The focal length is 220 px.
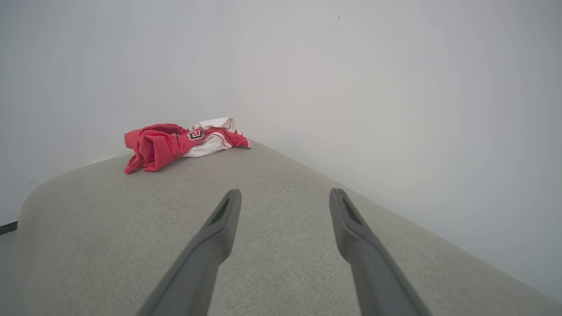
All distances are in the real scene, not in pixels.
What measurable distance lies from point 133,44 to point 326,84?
650 mm

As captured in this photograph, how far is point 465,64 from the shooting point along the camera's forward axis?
40.0 centimetres

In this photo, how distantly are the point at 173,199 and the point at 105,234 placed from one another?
4.07 inches

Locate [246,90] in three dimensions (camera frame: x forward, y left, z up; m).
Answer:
(0.788, 0.119, 0.239)

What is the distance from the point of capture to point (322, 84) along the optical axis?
1.952 ft

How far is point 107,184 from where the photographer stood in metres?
0.410

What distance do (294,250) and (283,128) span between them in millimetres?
479

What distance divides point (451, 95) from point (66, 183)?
2.535 ft

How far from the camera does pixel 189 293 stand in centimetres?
6.2

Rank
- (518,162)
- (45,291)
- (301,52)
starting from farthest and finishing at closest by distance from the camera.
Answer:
(301,52), (518,162), (45,291)

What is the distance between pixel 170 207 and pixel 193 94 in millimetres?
673

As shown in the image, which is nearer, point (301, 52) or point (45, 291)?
point (45, 291)

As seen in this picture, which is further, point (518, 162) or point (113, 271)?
point (518, 162)

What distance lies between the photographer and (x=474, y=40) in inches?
15.06

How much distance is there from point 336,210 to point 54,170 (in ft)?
3.253

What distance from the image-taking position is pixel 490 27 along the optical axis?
1.195ft

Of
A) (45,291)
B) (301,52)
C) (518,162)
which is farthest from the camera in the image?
(301,52)

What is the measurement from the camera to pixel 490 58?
37.6 centimetres

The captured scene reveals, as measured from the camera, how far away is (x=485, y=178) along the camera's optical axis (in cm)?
42.9

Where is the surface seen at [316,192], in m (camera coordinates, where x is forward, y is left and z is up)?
(0.435, -0.071, -0.071)

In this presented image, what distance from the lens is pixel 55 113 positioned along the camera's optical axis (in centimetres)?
65.8

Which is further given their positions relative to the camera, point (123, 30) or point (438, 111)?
point (123, 30)

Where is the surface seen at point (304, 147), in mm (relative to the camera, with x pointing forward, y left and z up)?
(690, -77, 30)
